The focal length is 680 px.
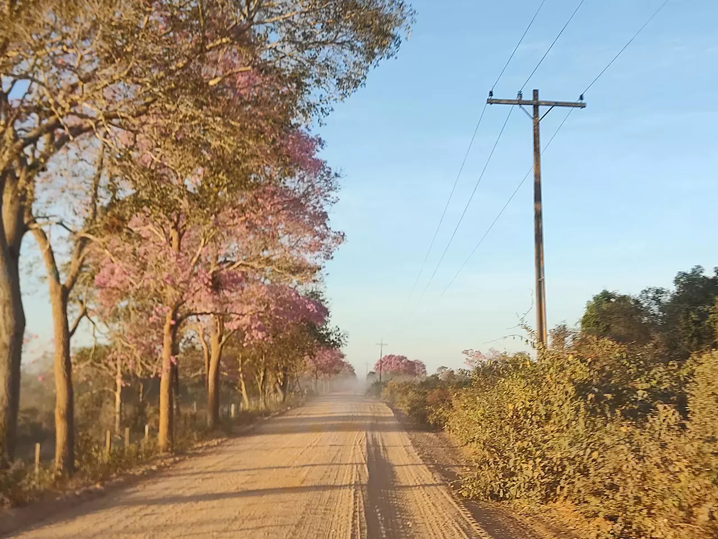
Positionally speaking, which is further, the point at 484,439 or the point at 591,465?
the point at 484,439

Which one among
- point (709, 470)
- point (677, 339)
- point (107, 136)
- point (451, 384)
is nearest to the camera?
point (709, 470)

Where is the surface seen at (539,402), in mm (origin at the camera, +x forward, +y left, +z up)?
(11531, -3054, -2246)

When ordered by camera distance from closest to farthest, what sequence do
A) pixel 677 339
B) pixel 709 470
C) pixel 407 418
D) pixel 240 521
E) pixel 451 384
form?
pixel 709 470 < pixel 240 521 < pixel 677 339 < pixel 451 384 < pixel 407 418

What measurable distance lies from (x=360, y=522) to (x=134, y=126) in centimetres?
754

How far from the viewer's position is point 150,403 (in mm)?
47312

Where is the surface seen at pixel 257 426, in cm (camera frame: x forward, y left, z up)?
(3158, 469, -730)

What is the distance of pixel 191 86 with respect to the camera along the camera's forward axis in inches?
449

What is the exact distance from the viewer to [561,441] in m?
10.4

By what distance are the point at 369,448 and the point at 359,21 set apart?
12335mm

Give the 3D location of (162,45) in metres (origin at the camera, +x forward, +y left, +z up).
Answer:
(11.17, 3.22, 3.67)

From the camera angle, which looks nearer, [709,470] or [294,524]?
[709,470]

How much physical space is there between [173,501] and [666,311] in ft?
44.9

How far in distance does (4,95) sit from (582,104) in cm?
1424

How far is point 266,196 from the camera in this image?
19609 millimetres

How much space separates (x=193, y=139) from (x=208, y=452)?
1147 centimetres

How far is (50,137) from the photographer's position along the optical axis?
40.4ft

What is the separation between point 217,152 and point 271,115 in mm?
1341

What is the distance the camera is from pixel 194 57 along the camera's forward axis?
11.6 m

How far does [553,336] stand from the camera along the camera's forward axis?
13.4 m

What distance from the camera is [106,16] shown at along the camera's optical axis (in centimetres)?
1012

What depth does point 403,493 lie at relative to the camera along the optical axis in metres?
12.3

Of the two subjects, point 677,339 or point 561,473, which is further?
point 677,339
